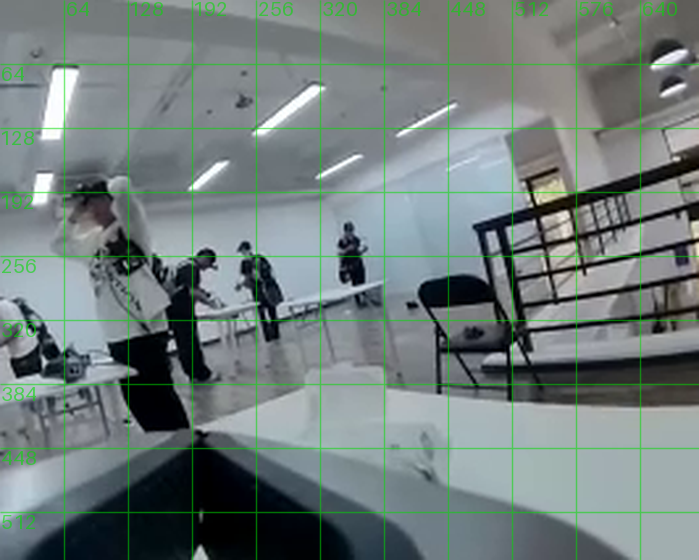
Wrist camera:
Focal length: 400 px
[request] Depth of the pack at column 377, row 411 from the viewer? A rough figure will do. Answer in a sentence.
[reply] Along the camera's viewing axis, the pack at column 377, row 411 is 41 cm out.
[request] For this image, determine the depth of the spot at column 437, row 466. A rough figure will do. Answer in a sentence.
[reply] From the viewpoint of this photo, the spot at column 437, row 466 is 35 cm away.
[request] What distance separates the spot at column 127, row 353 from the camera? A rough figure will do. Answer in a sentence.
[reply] From where the picture was taken, the spot at column 127, row 353 is about 160 cm away.
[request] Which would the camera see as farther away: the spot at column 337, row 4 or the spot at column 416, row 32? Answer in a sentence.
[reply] As for the spot at column 337, row 4 and the spot at column 416, row 32, the farther away is the spot at column 416, row 32.
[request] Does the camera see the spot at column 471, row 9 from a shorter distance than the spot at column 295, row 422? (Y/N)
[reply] N
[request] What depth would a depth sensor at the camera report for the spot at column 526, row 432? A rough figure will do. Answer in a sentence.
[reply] The scene depth at the spot at column 526, row 432 is 46 cm.
